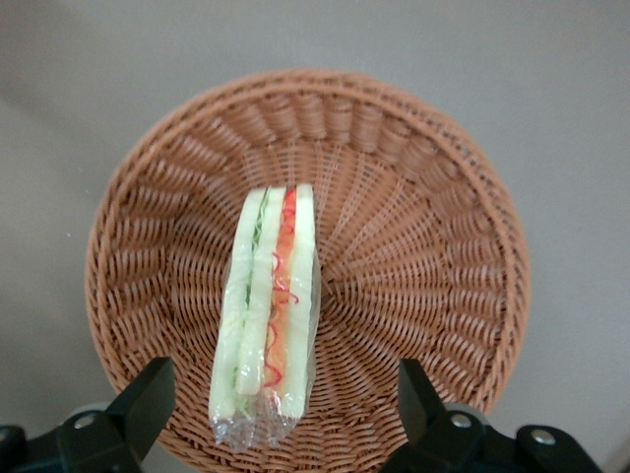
Q1. At which pixel can you see a sandwich, and how far away, in centimeters? Answer "missing" if you can't see it.
A1. (268, 306), 20.4 centimeters

Q2. Can the camera see the basket right now?
A2. yes

